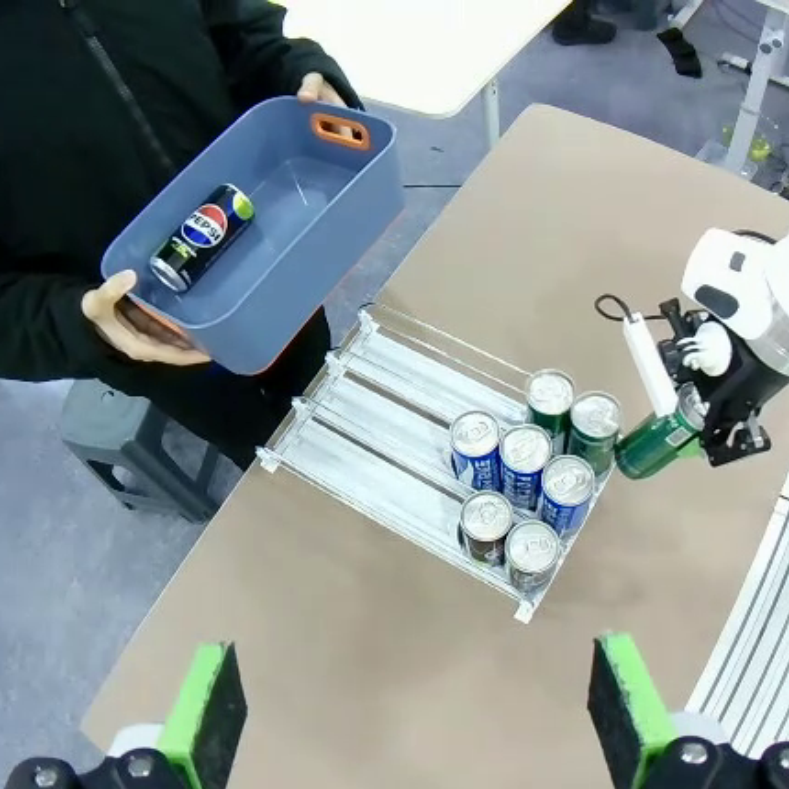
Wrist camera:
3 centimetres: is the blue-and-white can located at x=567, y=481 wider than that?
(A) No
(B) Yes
B
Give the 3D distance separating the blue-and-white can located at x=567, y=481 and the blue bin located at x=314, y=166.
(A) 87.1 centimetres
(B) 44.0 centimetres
B
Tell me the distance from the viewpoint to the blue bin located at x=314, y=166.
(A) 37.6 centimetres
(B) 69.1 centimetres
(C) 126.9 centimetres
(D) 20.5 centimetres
B
